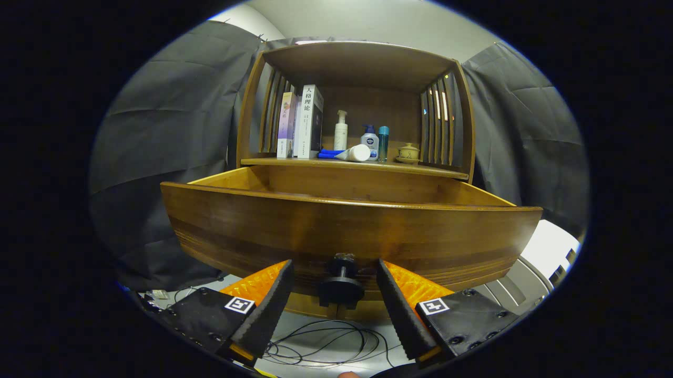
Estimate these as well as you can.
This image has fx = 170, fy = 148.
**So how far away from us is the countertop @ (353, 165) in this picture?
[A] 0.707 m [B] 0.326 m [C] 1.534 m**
[B]

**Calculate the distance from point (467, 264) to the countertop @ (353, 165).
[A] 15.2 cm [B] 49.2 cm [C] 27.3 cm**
[C]

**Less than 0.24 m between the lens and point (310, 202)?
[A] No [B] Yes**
[B]

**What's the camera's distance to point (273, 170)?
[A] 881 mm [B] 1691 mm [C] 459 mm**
[C]

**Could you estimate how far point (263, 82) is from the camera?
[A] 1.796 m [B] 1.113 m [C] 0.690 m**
[C]

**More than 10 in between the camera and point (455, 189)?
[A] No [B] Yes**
[B]

